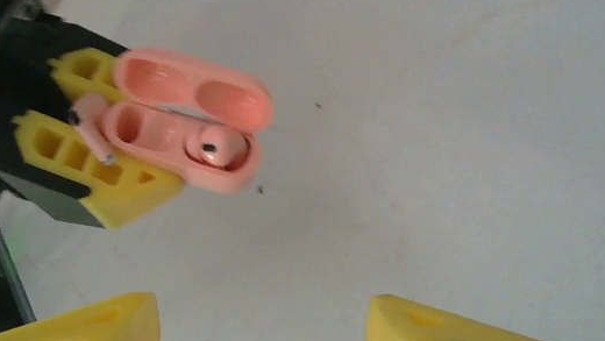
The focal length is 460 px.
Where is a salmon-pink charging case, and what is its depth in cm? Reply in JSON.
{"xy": [156, 78], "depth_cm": 17.0}
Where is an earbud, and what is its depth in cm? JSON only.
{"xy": [86, 113], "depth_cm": 17.1}
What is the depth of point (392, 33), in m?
0.277
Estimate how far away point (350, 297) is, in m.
0.237
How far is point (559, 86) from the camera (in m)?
0.211
